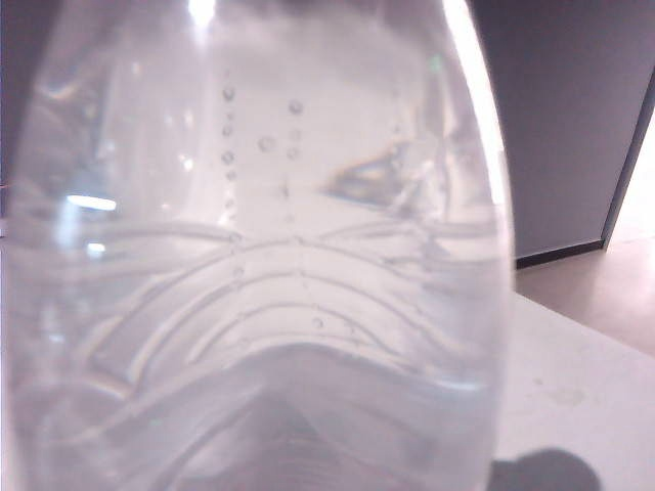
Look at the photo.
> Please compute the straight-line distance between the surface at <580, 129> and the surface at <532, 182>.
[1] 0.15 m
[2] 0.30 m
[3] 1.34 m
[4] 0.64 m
2
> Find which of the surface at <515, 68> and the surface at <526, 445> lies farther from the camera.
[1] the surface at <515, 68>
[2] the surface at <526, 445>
1
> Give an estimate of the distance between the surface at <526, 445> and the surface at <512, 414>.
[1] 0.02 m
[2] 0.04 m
1
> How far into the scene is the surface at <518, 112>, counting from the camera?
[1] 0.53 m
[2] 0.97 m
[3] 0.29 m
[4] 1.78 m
4
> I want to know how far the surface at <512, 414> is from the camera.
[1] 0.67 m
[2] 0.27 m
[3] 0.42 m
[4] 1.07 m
2
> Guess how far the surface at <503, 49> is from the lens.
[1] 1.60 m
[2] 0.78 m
1
